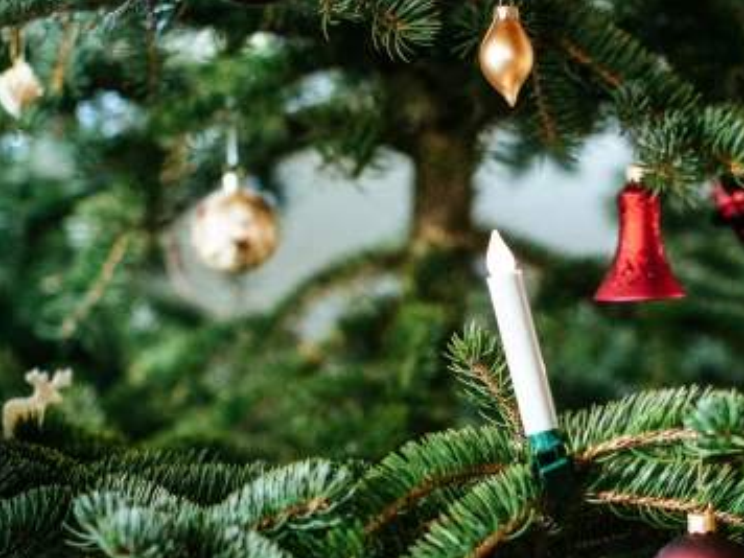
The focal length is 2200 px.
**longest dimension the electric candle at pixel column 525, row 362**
Roughly 131mm.

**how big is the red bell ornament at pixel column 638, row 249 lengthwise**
Approximately 77mm.

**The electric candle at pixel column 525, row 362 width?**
17mm or so.

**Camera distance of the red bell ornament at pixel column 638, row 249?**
1261mm.

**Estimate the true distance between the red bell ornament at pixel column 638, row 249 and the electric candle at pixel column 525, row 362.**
About 183mm, straight-line.

